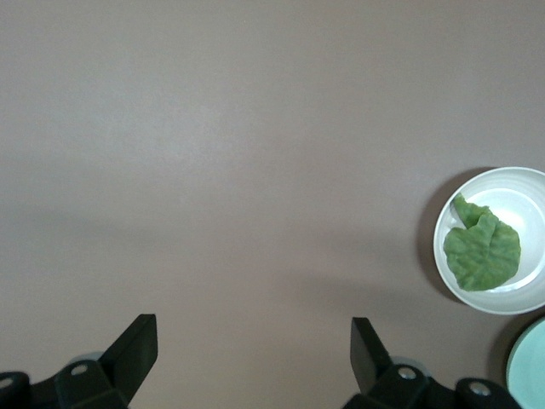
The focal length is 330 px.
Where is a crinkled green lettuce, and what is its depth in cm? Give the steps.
Position in the image: (481, 250)
Edges: (474, 290), (490, 209)
Size in pixels = √((490 - 474)² + (290 - 209)²) = 83 px
True size ≈ 11.3 cm
Distance = focal length · true size / size in pixels = 330 · 11.3 / 83 = 44.9 cm
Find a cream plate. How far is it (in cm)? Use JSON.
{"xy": [525, 202], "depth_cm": 44.5}
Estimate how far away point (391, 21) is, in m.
0.438
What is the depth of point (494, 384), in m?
0.097
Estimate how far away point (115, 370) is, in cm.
11.4
